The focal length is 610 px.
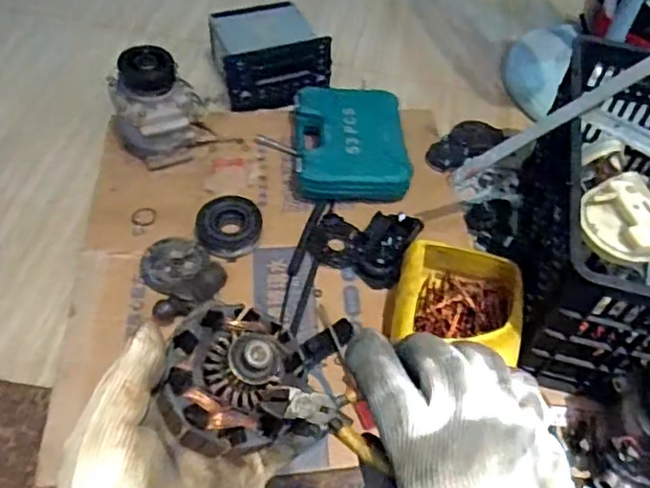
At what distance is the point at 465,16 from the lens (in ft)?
4.942

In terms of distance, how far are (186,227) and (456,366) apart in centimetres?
82.8

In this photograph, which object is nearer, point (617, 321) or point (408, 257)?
point (617, 321)

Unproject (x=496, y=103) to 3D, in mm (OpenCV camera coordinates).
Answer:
(361, -294, 1264)

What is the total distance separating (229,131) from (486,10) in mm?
761

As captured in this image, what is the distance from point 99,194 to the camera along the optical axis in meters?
1.088

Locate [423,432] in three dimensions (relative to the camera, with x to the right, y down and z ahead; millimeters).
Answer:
(47, 90, 289)

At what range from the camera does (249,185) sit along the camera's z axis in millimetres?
1098

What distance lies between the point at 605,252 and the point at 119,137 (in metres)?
0.883

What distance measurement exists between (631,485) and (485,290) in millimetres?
339

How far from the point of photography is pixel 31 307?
957 millimetres

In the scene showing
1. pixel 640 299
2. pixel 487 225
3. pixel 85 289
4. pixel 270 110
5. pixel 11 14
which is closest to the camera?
pixel 640 299

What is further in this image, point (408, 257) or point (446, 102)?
point (446, 102)

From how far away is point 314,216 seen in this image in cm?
106.2

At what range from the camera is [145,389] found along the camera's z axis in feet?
1.005

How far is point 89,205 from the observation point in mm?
1102

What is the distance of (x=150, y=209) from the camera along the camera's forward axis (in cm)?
108.5

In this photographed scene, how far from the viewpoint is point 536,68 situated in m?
1.337

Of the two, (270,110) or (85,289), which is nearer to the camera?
(85,289)

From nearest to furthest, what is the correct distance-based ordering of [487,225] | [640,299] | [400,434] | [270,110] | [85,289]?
[400,434]
[640,299]
[85,289]
[487,225]
[270,110]

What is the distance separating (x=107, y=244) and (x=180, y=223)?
0.121 meters

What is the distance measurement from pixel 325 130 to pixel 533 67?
1.832ft

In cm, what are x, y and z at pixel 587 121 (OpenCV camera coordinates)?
(36.6, -17.1, 82.9)
